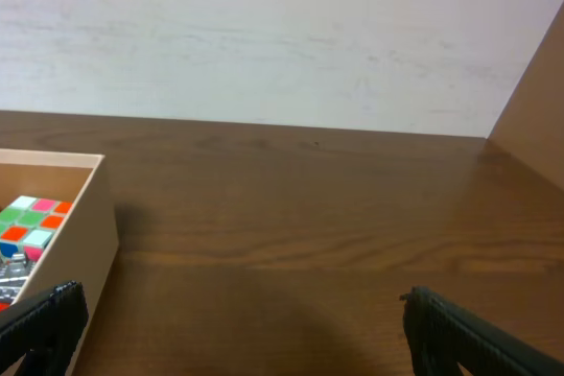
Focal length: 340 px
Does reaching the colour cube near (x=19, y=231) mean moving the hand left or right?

left

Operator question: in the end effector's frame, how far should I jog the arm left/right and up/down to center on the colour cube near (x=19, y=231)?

0.164 meters to the left; 0.062 meters down

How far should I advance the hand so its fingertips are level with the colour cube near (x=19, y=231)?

0.140 meters

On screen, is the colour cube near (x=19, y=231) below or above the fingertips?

above

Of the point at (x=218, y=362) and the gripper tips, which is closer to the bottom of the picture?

the point at (x=218, y=362)

